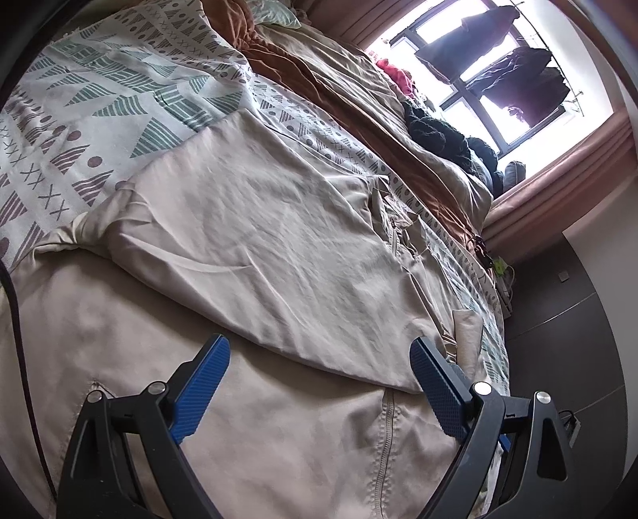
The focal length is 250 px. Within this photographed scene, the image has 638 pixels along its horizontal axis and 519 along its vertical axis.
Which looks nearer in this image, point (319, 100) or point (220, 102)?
point (220, 102)

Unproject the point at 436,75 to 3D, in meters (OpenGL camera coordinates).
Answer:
(0.820, 1.351, -1.140)

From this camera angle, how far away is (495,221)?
4.083 feet

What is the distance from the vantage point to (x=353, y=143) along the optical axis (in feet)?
1.55

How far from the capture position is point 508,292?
131.2 cm

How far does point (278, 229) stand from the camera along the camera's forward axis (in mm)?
230

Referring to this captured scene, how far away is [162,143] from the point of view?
18.9 cm

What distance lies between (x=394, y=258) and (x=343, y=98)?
481 millimetres

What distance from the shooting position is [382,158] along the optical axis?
22.82 inches

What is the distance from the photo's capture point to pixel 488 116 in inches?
55.71

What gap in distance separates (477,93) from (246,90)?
183.8cm

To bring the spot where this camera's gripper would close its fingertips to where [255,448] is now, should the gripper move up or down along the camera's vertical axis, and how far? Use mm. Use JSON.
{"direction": "down", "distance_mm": 74}

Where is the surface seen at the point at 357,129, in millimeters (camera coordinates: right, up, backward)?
(101, 360, -545)

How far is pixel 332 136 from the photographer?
43.8 centimetres

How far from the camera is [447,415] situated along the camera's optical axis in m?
0.07

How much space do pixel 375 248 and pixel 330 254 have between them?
0.08 meters

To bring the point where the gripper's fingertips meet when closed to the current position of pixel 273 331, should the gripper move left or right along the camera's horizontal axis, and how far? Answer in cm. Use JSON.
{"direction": "left", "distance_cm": 3.1}

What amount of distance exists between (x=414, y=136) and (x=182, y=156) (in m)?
0.89

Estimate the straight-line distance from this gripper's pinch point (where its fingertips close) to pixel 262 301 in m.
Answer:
0.06

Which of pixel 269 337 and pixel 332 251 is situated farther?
pixel 332 251

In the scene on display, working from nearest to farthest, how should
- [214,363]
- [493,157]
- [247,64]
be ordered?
[214,363], [247,64], [493,157]

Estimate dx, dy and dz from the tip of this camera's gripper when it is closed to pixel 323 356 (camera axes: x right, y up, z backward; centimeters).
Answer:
(0.5, -3.3, -5.8)

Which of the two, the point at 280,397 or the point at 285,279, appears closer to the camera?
the point at 280,397

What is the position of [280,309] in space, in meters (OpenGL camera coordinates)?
(-0.028, -0.029, -0.186)

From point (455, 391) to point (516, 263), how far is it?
199.9 cm

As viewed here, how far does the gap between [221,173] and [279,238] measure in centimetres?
8.8

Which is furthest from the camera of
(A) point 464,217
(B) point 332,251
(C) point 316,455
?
(A) point 464,217
